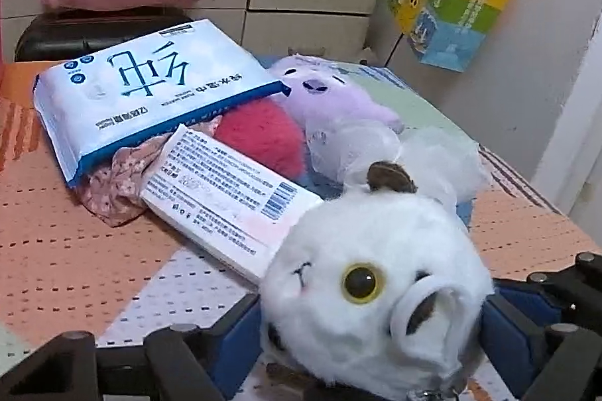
which direction does the flat tissue pack at pixel (225,204) need to be dragged to reach the white plush cat at pixel (374,297), right or left? Answer: Right.
Getting the flat tissue pack at pixel (225,204) to the patchwork cover at pixel (52,244) means moving it which way on screen, right or left? Answer: Left.
Would getting the white plush cat at pixel (374,297) to the flat tissue pack at pixel (225,204) involve moving it closer to the camera or farther from the camera? Answer: Farther.
Direction in the image for moving the white plush cat at pixel (374,297) to the flat tissue pack at pixel (225,204)? Answer up or down. Answer: Up.
Is the white plush cat at pixel (374,297) under 10cm across? Write 1 for yes and 0 for no. Answer: 1
